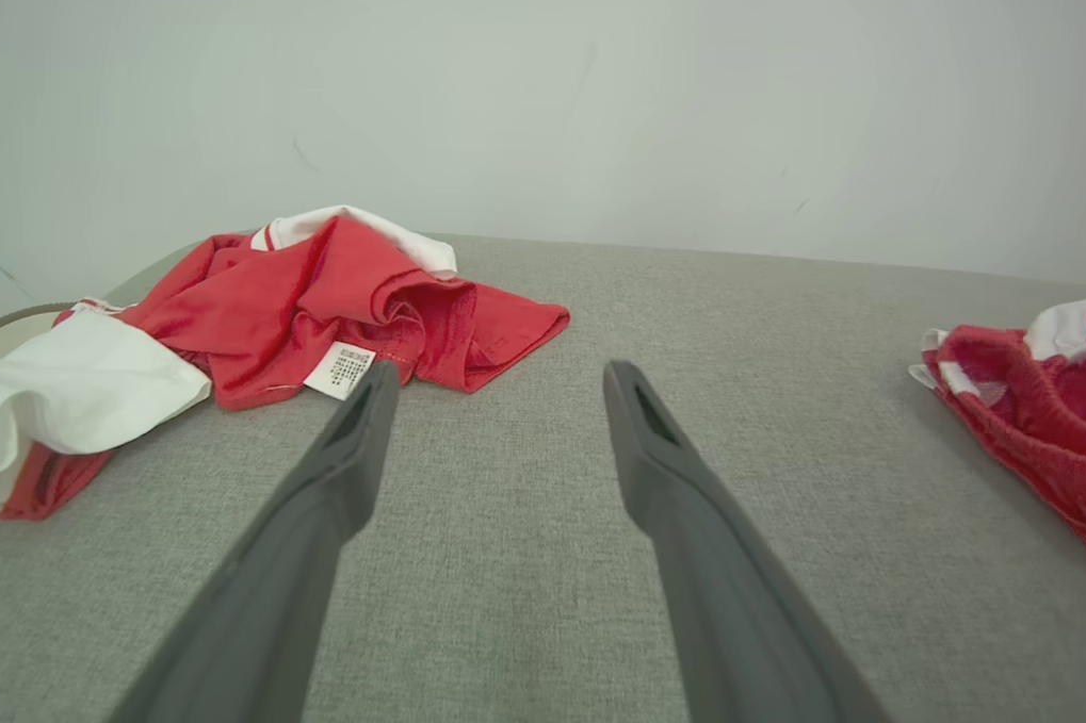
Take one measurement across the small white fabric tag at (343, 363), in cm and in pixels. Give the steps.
Physical size ≈ 2.6 cm
Opposite edges: (323, 392), (357, 346)
Size in the image = √((357 - 323)² + (392 - 346)²) = 57 px
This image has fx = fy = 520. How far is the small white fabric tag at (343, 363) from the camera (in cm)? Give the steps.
Distance = focal length · physical size / size in the image = 520 · 2.6 / 57 = 23.7 cm
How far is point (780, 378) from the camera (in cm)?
26.4
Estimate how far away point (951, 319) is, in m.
0.334
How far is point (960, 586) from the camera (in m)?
0.174
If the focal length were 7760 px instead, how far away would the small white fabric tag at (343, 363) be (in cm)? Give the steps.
Distance = focal length · physical size / size in the image = 7760 · 2.6 / 57 = 354.0 cm
